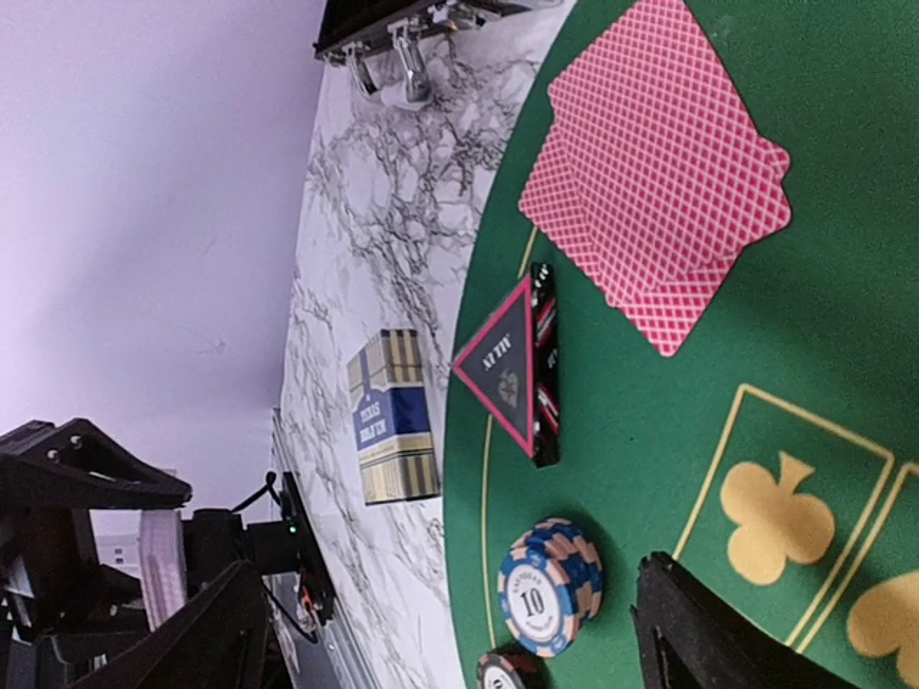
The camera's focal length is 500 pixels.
the blue-and-tan card box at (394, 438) distance along gripper axis = 13.6 cm
gripper lateral delta to the blue-and-tan card box = 2.7 cm to the left
